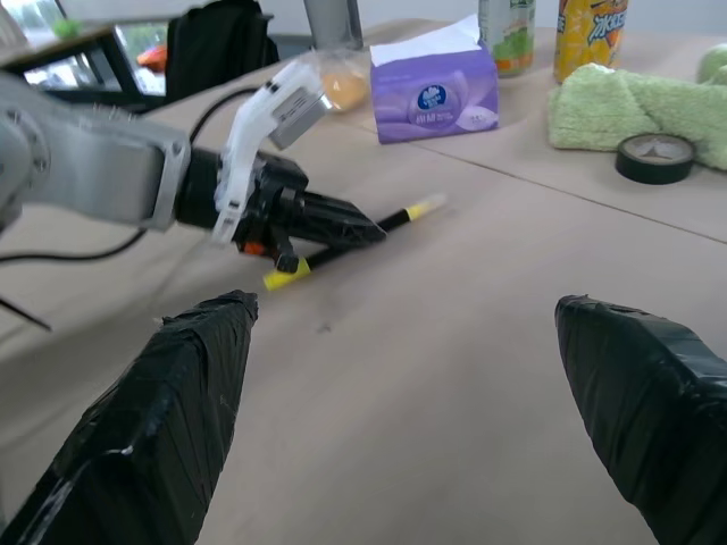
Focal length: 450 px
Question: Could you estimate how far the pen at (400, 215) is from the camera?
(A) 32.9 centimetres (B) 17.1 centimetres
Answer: A

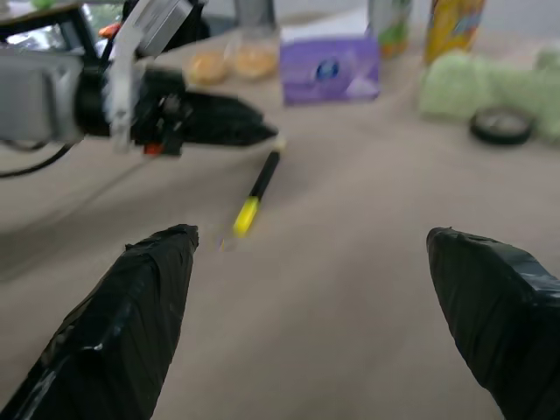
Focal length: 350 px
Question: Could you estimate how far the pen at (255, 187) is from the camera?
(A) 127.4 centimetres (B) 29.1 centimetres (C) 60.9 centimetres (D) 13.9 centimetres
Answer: B

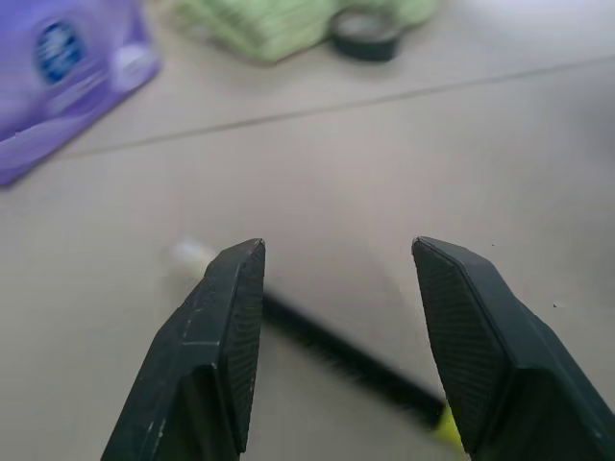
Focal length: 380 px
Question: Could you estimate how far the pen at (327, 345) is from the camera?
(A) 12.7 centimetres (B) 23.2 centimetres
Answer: A

